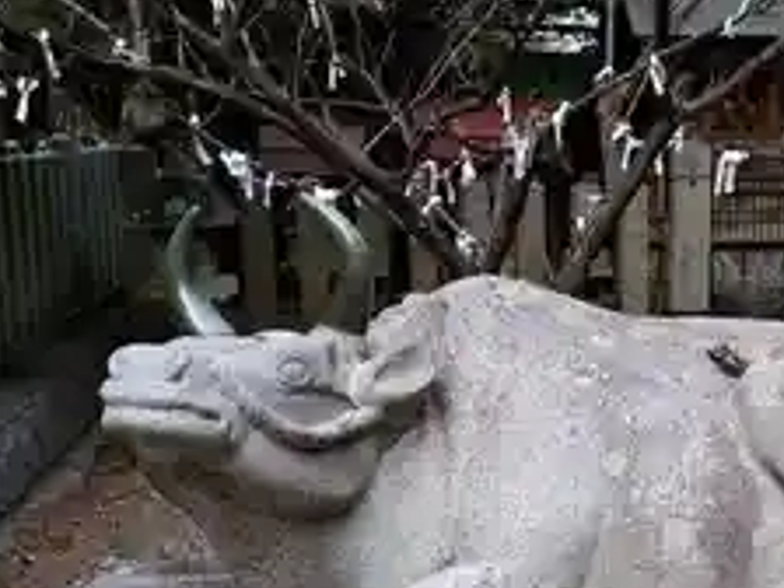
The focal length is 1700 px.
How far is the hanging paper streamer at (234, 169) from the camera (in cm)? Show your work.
Edge pixels: (224, 147), (253, 198)
Actual span ≈ 17.8 cm
Apparent span = √((253 - 224)² + (198 - 147)²) = 59 px
Depth = focal length × actual span / apparent span = 1700 × 17.8 / 59 = 512.9 cm
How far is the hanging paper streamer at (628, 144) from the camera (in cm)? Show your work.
Edge pixels: (625, 118), (628, 170)
Actual span ≈ 16.8 cm
Apparent span = √((628 - 625)² + (170 - 118)²) = 52 px
Depth = focal length × actual span / apparent span = 1700 × 16.8 / 52 = 549.2 cm
